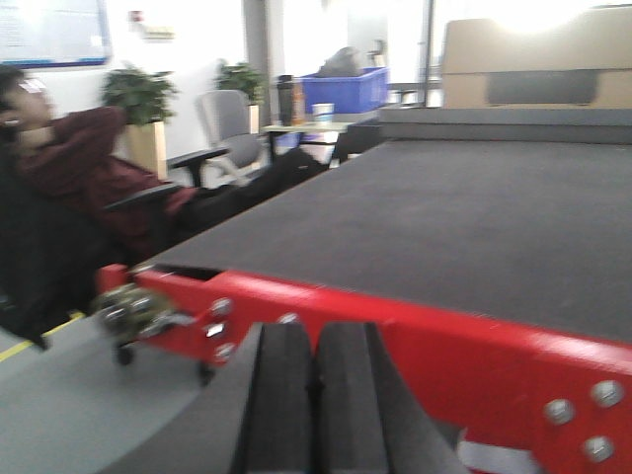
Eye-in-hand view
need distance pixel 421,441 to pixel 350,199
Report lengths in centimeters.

Roughly 74.0cm.

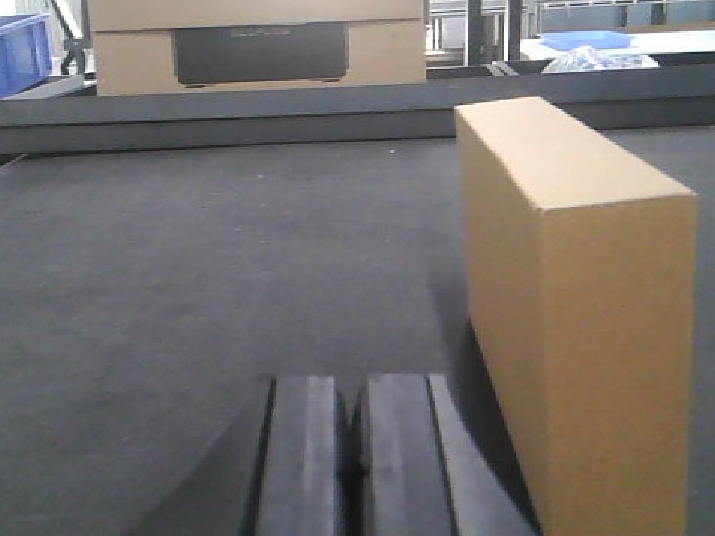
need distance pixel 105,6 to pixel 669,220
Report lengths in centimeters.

Roughly 92.5cm.

